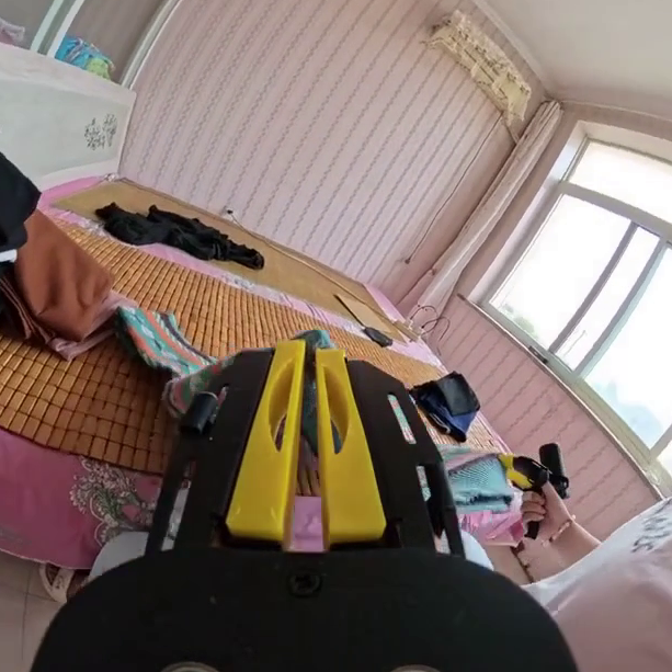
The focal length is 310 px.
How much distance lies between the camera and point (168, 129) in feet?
5.992

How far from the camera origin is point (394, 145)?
7.910 feet

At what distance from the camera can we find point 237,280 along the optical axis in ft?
4.891

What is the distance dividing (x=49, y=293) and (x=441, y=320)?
3.104 meters

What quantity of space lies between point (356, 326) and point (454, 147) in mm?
2124

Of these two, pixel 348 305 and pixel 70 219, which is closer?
pixel 70 219

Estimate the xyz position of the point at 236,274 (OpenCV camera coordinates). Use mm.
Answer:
(-521, -324, 1548)

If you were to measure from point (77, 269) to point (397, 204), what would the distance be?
2.683 meters

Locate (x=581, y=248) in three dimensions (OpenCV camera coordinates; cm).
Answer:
(227.5, -80.4, 227.5)

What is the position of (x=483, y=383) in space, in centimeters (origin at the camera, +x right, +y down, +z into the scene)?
(129.2, 40.5, 250.8)

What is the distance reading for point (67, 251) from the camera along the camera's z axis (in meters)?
0.624

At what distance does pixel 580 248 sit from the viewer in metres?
2.287

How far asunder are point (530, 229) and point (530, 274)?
0.473 metres

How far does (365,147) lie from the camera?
236.2 centimetres

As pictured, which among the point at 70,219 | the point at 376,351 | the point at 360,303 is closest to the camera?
the point at 70,219

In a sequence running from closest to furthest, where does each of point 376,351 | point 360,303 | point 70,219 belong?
1. point 70,219
2. point 376,351
3. point 360,303

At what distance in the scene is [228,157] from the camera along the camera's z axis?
2.107 meters

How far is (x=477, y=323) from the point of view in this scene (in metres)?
2.765

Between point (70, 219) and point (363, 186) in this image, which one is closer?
point (70, 219)

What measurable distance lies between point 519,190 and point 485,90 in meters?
1.051

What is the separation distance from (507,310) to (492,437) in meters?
1.662

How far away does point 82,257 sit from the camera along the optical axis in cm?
66.3
